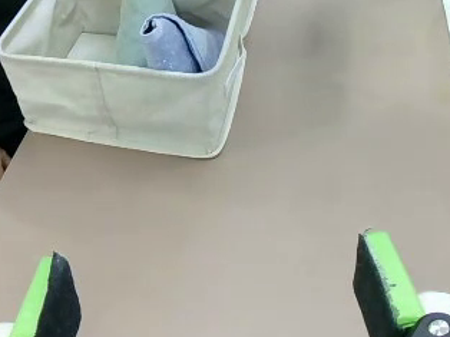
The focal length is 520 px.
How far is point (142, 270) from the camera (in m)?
0.55
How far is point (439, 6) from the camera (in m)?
0.81
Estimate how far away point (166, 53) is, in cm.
55.7
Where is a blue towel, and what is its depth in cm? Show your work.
Position in the image: (179, 46)
Endpoints: (179, 70), (183, 20)
Size in pixels = √((183 − 179)² + (70 − 20)²) = 50 px
Real size ≈ 5.6 cm
Distance = focal length × real size ÷ size in pixels = 520 × 5.6 ÷ 50 = 58.2 cm
